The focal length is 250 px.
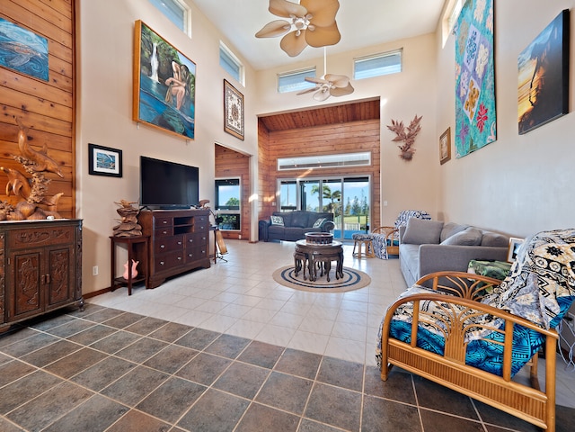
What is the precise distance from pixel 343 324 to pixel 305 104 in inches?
243

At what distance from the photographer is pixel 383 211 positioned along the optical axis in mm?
6406

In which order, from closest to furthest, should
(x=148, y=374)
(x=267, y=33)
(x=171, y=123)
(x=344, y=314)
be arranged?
1. (x=148, y=374)
2. (x=344, y=314)
3. (x=267, y=33)
4. (x=171, y=123)

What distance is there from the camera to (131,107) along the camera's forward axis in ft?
11.8

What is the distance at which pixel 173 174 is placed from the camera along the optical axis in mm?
4008

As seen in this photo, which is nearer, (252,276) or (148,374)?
(148,374)

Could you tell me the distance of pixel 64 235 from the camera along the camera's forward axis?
8.18 feet

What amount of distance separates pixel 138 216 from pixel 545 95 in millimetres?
4587

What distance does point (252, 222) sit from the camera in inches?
299

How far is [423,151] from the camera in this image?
6.01 metres

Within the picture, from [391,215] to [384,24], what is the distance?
14.3ft

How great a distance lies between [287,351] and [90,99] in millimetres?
3687

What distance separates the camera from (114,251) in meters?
3.29

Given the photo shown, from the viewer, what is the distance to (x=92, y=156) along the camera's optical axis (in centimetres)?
305

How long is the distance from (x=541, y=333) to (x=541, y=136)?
1.83 m

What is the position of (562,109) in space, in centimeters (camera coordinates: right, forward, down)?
(200, 178, -77)

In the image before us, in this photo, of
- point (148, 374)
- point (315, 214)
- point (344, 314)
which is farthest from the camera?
point (315, 214)

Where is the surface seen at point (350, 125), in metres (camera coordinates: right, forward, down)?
(2.02, 7.81, -2.88)

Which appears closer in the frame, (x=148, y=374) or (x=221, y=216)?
(x=148, y=374)

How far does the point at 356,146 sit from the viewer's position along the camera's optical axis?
7.75 m

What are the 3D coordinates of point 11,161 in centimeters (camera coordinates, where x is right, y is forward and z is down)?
(-276, 245, -54)

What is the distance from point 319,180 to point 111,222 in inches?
241

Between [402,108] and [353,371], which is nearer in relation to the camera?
[353,371]
